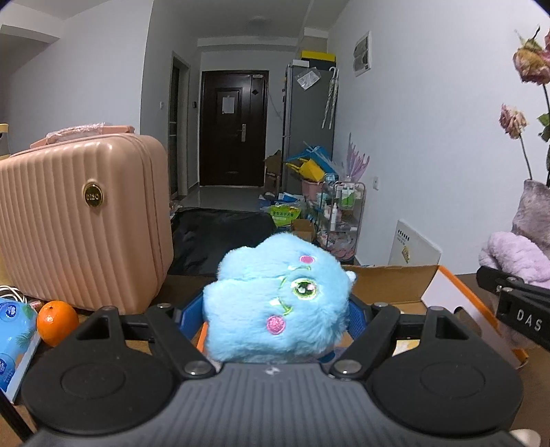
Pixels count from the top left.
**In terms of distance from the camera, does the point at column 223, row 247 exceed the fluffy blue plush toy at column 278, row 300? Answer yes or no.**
yes

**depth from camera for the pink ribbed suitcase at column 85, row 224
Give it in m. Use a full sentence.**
The pink ribbed suitcase at column 85, row 224 has a depth from the camera of 0.235 m.

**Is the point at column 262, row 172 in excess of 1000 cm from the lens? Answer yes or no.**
no

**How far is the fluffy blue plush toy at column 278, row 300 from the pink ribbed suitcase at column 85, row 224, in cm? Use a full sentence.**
Going straight from the fluffy blue plush toy at column 278, row 300 to the pink ribbed suitcase at column 85, row 224 covers 24.9 cm.

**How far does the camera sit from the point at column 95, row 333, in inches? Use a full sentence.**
In this image, the depth of the point at column 95, row 333 is roughly 2.9 in.

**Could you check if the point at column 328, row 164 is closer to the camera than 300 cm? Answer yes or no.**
yes

